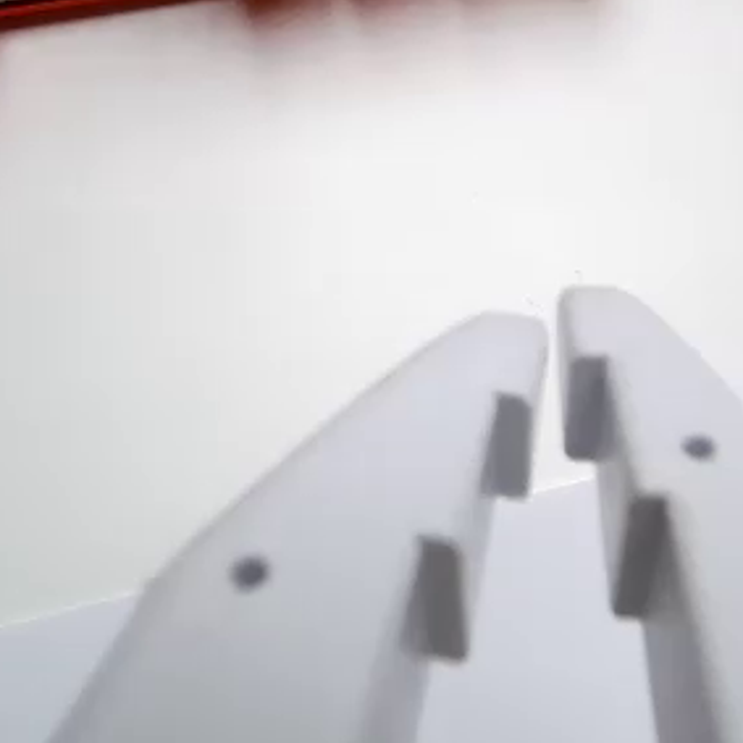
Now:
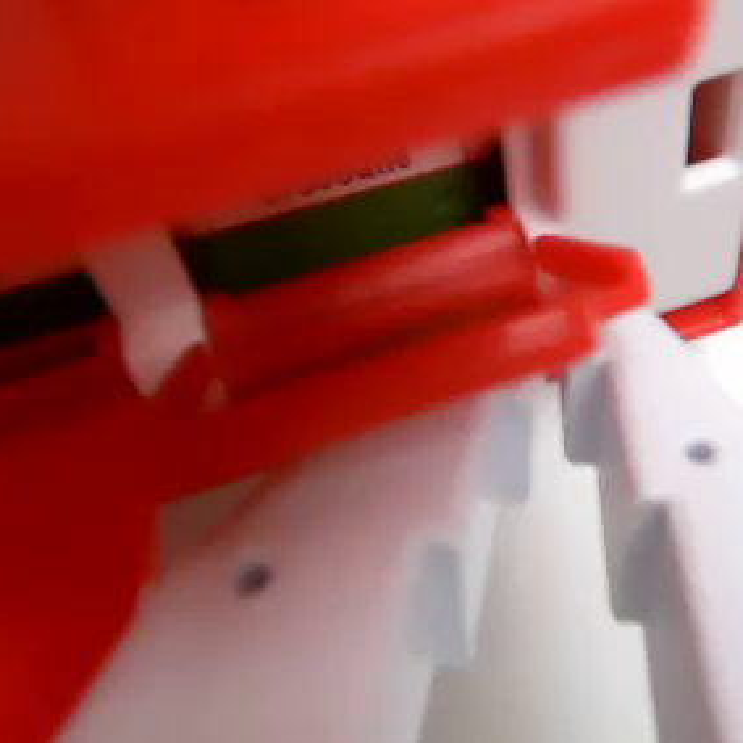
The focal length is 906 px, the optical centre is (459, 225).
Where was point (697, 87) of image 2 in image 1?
out of view
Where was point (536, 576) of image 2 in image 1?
out of view
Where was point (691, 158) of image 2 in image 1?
out of view
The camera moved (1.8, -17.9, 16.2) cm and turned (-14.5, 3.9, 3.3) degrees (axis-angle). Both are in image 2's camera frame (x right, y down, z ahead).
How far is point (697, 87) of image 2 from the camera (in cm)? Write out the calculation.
In image 1: out of view, so can't triangulate
Estimated depth ≈ 6.8 cm
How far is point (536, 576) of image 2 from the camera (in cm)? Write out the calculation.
In image 1: out of view, so can't triangulate
Estimated depth ≈ 9.1 cm
